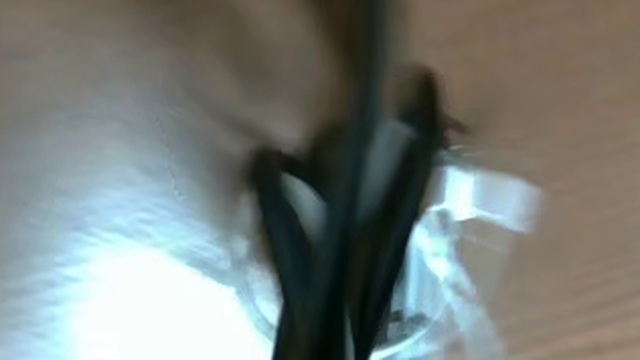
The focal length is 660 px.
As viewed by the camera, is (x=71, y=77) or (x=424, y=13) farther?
(x=424, y=13)

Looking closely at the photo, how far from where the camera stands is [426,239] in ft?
0.714

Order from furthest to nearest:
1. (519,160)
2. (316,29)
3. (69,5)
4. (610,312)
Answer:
(610,312), (519,160), (316,29), (69,5)

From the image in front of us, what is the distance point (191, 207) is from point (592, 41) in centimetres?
13.8

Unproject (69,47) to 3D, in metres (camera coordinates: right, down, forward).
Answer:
(-0.064, -0.034, 0.167)

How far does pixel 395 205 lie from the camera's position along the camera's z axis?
0.686ft

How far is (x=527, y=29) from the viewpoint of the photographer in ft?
0.669

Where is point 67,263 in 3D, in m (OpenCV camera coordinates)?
(-0.071, 0.024, 0.185)

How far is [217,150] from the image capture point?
18.7 cm

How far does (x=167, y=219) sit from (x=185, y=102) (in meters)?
0.035

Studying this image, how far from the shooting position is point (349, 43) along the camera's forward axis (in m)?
0.189

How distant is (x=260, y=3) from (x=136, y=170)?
0.057m

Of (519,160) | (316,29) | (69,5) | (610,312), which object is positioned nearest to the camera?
(69,5)

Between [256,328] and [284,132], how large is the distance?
0.211 ft

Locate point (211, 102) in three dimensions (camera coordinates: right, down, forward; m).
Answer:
(-0.030, -0.022, 0.183)

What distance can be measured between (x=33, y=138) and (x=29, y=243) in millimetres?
30

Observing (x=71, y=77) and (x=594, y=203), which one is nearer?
(x=71, y=77)

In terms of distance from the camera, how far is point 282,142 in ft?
0.631

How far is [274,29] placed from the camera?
0.181 metres

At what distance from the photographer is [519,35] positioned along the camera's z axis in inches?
8.03

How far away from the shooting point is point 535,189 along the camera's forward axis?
224 millimetres

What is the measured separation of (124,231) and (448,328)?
11.7 centimetres

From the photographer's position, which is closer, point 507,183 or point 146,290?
point 146,290
